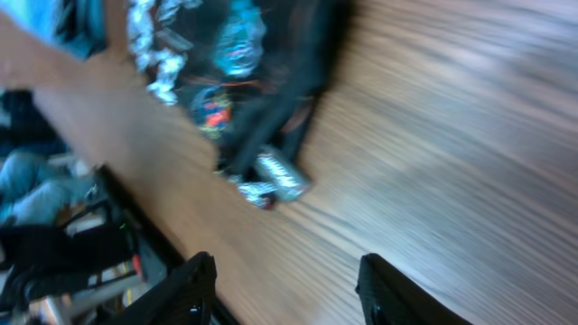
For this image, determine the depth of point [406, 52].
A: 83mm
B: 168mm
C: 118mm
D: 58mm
B
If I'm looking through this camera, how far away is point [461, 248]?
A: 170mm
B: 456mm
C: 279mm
A
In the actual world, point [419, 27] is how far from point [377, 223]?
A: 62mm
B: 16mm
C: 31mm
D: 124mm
D
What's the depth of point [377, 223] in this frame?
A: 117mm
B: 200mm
B
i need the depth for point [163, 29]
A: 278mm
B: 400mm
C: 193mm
A
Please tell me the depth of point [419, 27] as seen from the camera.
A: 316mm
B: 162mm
B
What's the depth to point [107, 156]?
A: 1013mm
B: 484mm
B
